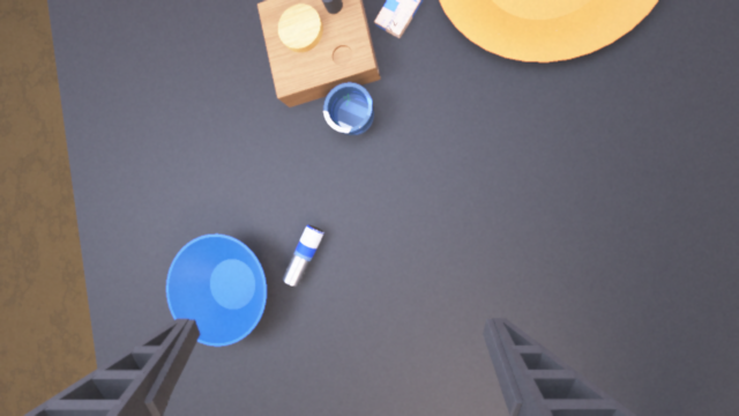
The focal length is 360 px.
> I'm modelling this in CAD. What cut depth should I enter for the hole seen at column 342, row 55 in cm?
About 0.4 centimeters.
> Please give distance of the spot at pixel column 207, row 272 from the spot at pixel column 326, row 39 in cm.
About 31.0 centimeters.
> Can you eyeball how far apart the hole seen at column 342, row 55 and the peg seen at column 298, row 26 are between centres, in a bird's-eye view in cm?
About 5.6 centimeters.
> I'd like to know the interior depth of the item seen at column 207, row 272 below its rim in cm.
About 3.5 centimeters.
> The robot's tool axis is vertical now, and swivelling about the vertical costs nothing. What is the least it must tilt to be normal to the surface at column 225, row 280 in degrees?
About 0°.
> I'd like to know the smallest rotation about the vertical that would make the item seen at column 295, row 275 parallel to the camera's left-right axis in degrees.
About 64°.
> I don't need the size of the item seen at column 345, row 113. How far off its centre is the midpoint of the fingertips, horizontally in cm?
About 17.0 centimeters.
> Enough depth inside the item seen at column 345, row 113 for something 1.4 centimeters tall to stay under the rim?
Yes.
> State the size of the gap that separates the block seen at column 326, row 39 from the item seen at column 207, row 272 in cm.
About 16.6 centimeters.
